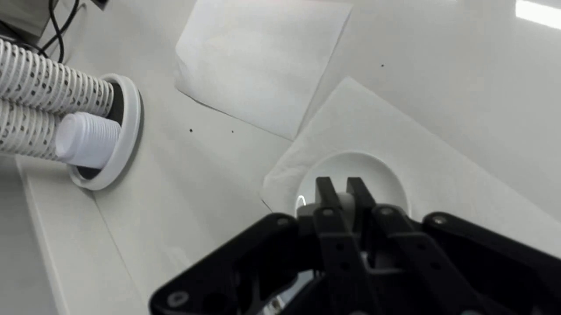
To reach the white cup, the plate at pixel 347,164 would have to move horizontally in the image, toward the left.
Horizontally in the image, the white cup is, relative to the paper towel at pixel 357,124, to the left.
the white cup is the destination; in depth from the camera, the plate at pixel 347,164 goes farther
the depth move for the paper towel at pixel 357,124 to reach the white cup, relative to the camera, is farther
